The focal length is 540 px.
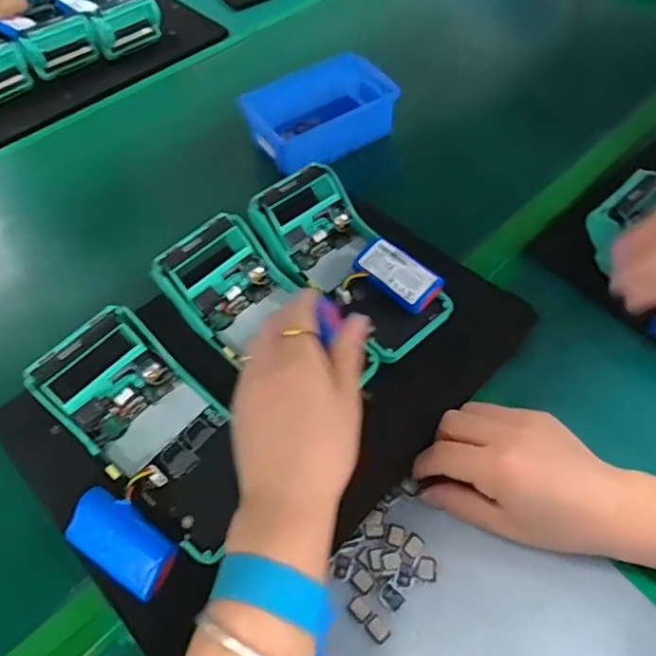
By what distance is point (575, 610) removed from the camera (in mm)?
337

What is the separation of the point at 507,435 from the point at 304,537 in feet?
0.463

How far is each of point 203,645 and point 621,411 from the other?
1.130ft

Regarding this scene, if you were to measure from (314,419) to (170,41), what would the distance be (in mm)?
619

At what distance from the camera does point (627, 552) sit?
32.3cm

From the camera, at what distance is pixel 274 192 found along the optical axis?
42.5cm

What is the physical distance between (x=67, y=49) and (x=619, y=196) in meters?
0.657

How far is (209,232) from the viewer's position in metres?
0.410

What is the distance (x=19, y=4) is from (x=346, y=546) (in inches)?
30.78

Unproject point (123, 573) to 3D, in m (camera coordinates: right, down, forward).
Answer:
(-0.118, 0.142, 0.338)

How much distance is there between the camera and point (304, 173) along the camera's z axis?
1.436 feet

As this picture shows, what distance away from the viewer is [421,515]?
372 millimetres

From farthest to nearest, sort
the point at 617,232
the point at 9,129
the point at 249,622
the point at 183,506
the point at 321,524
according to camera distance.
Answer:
the point at 9,129 > the point at 617,232 > the point at 183,506 > the point at 321,524 > the point at 249,622

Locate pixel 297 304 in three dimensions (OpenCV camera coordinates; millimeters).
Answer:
(-19, -16, 353)

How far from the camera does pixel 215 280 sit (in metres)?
0.411

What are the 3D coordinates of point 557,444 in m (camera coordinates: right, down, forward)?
(0.145, 0.073, 0.342)

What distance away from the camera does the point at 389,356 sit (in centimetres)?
40.0

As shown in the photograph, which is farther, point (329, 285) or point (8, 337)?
point (8, 337)

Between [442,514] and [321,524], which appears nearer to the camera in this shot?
[321,524]

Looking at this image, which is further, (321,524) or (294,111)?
(294,111)

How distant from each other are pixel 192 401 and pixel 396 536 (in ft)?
0.551

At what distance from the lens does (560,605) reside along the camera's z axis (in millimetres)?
339

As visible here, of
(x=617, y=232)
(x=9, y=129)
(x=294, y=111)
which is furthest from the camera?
(x=9, y=129)
